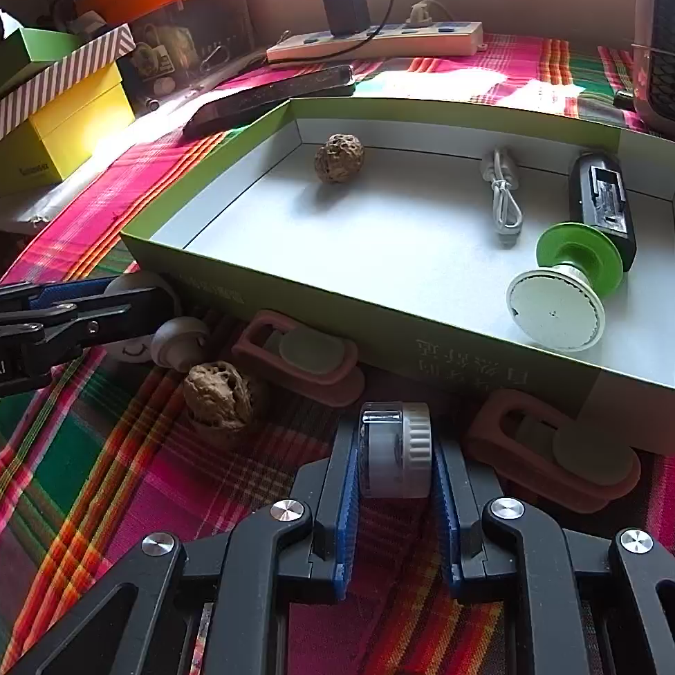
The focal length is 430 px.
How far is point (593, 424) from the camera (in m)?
0.112
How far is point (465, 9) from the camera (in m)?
0.461
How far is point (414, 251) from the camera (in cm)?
18.3
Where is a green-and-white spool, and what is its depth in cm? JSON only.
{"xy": [567, 286], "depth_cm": 11.8}
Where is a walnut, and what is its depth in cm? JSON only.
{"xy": [339, 158], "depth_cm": 21.0}
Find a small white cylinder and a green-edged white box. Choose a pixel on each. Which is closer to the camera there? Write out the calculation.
Small white cylinder: at (395, 449), depth ≈ 10.5 cm
Green-edged white box: at (285, 305), depth ≈ 13.9 cm
Depths: 10.5 < 13.9
Closer: small white cylinder
